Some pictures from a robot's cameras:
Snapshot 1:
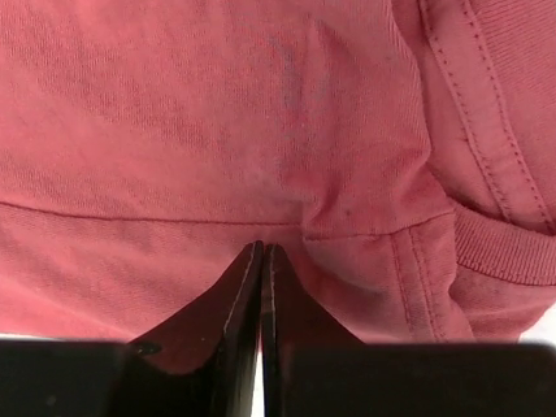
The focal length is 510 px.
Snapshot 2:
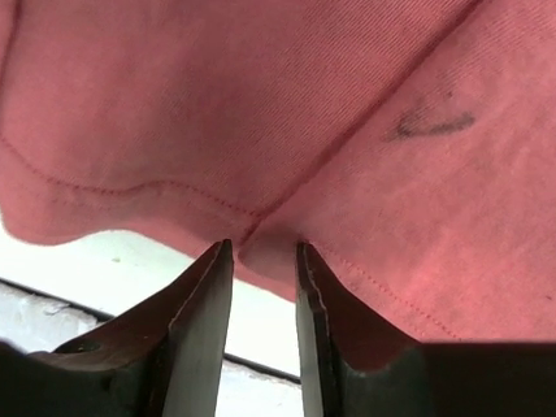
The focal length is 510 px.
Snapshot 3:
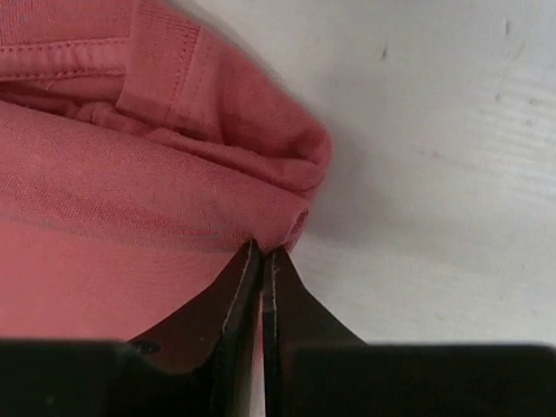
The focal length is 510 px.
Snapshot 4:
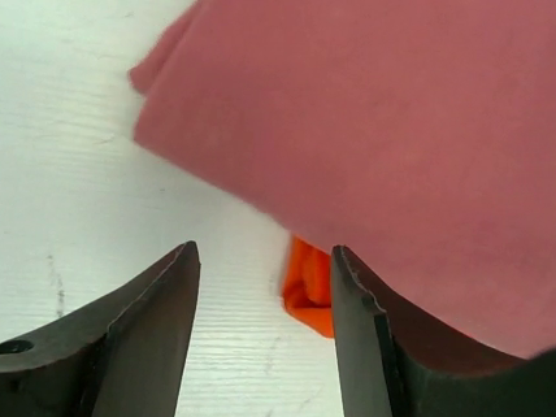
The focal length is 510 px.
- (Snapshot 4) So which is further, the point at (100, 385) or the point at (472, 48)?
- The point at (472, 48)
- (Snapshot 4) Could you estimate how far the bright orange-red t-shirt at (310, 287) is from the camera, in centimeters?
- 25.7 centimetres
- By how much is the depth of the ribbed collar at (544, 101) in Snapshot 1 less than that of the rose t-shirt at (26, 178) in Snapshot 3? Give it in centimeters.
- 3.0 centimetres
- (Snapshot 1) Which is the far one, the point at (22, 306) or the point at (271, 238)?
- The point at (22, 306)
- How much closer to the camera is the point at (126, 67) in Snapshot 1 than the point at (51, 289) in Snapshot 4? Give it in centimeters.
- 11.3 centimetres
